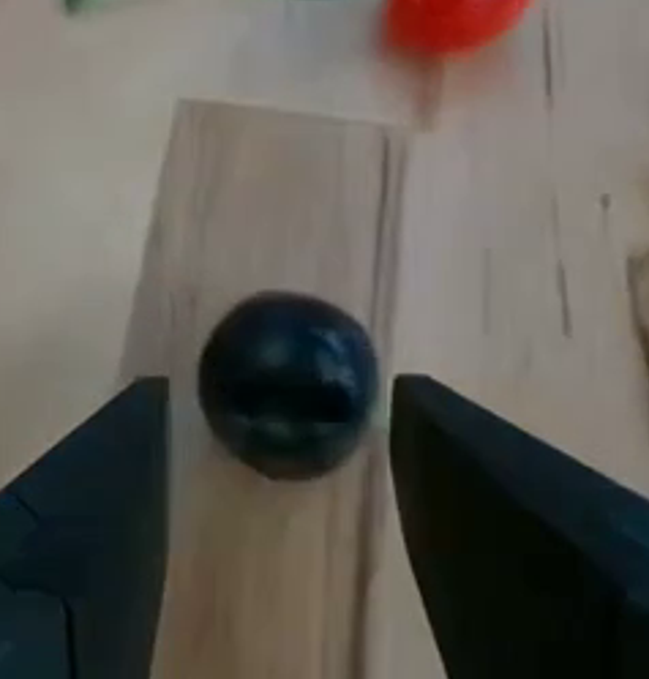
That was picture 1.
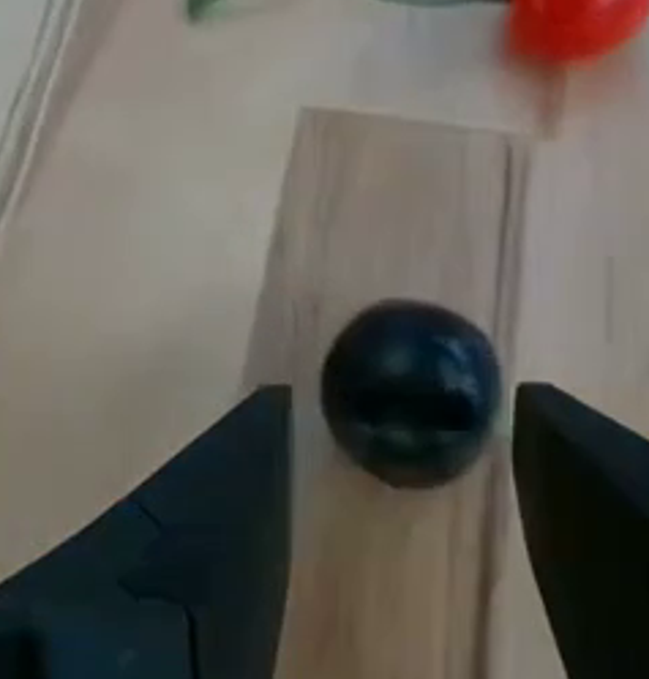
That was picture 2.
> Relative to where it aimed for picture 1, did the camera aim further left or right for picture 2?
left
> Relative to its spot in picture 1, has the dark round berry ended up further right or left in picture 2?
right
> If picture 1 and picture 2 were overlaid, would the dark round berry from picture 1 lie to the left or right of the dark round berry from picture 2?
left
